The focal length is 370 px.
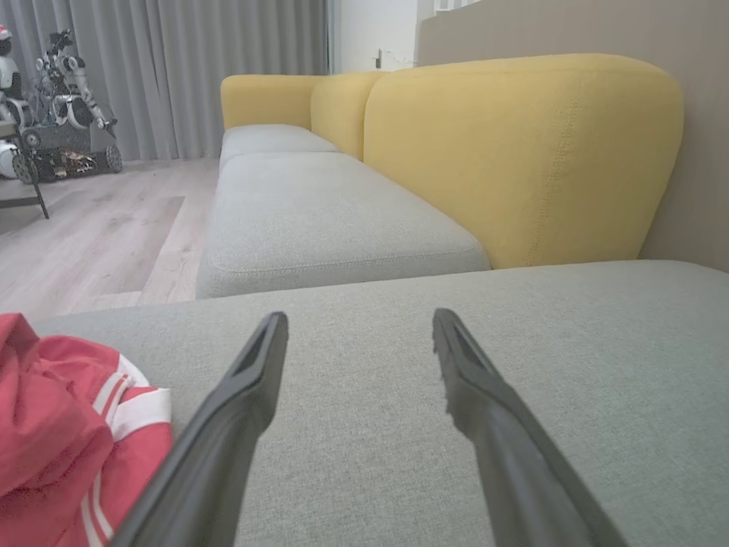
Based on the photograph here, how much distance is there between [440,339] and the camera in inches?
3.83

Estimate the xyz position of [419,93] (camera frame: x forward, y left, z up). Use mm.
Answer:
(1113, -163, 531)

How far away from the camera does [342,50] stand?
2917 millimetres

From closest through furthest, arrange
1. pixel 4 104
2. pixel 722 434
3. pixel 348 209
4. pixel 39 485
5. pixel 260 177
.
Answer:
pixel 39 485 < pixel 722 434 < pixel 348 209 < pixel 260 177 < pixel 4 104

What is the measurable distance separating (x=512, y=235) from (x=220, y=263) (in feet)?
1.846

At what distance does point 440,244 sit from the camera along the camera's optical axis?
0.727 meters

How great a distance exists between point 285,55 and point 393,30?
1.707m

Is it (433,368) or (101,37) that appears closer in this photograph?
(433,368)

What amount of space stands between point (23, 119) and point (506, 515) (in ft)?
12.384

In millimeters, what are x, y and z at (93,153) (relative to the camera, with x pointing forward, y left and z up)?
(2703, 2009, 897)

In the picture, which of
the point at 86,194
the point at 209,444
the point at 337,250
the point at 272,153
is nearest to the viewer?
the point at 209,444

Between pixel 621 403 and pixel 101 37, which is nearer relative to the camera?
pixel 621 403

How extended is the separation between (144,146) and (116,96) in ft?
1.400

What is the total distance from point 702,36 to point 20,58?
4.062m

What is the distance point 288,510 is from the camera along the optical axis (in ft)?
0.713

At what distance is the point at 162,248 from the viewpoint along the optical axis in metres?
1.526

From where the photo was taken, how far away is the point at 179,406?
0.287 metres

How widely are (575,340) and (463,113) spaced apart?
675 mm

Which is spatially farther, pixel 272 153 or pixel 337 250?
pixel 272 153

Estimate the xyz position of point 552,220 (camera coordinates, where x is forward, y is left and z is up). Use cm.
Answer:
(69.6, -34.9, 9.8)

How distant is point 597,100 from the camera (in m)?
0.619

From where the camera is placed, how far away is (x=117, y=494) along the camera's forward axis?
208 mm

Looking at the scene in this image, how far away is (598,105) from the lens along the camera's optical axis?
0.621 meters
